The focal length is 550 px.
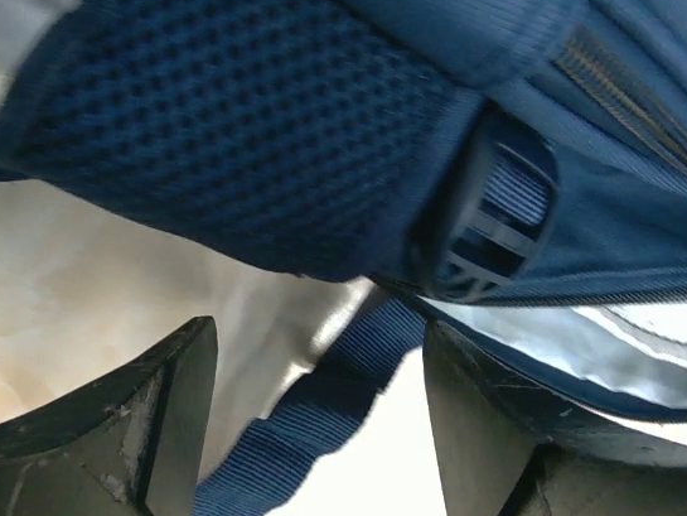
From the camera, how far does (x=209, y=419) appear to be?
156mm

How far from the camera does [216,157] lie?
0.304 feet

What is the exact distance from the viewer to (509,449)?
0.080 metres

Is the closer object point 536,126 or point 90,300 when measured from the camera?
point 536,126

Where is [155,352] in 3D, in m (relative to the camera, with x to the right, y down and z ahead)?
(-0.040, 0.020, 0.112)

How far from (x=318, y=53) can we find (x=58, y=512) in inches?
3.01

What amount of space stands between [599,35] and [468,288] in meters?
0.053

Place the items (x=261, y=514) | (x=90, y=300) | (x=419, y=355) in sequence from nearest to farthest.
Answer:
(x=90, y=300)
(x=261, y=514)
(x=419, y=355)

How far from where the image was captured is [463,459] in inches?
4.15

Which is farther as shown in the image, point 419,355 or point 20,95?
point 419,355

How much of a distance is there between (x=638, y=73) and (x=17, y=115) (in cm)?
10.4

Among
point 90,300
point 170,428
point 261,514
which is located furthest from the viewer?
point 261,514

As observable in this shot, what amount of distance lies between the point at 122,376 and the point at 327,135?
57 mm

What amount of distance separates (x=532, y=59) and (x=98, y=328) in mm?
121

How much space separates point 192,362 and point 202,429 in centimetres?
2.1

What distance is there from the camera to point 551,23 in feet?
0.287

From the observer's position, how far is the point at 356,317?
0.546ft

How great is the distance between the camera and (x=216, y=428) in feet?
0.513

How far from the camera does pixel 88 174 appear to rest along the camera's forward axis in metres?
0.090

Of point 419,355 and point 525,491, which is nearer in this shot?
point 525,491

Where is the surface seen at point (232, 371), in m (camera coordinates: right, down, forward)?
(-0.033, 0.033, 0.158)

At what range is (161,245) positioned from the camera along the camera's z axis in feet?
0.483

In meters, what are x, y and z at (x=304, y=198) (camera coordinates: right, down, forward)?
(-0.007, -0.011, 0.098)
